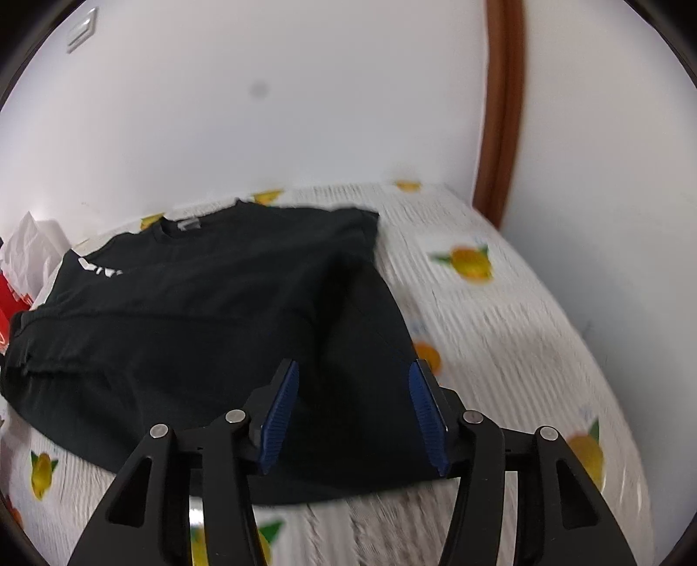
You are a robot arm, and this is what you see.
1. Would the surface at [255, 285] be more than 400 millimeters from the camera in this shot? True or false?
false
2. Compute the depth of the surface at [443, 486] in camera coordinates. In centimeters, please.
12.2 centimeters
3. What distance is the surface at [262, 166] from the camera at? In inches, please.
16.1 inches
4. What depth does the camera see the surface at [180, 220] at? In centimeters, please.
36.5 centimeters
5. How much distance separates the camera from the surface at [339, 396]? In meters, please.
0.143 meters
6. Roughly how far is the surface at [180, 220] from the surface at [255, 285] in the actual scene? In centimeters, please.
28.7 centimeters
